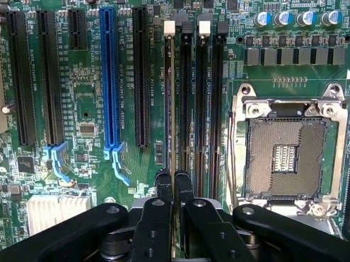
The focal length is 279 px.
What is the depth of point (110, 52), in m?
0.175
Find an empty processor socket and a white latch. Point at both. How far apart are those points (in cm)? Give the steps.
Empty processor socket: at (285, 152), depth ~ 18.6 cm
White latch: at (168, 28), depth ~ 16.5 cm
Difference across the image ~ 11.2 cm
Depth difference = 18.6 - 16.5 = 2.1 cm
Straight-line distance = sqrt(difference across the image**2 + depth difference**2) = sqrt(11.2**2 + 2.1**2) = 11.4 cm
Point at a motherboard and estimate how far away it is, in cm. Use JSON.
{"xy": [84, 102], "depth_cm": 19.1}
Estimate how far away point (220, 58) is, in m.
0.176
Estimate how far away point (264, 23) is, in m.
0.166
